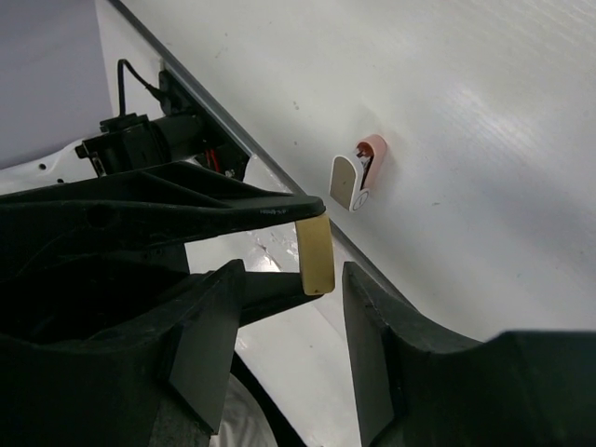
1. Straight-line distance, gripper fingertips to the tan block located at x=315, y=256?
1.1 cm
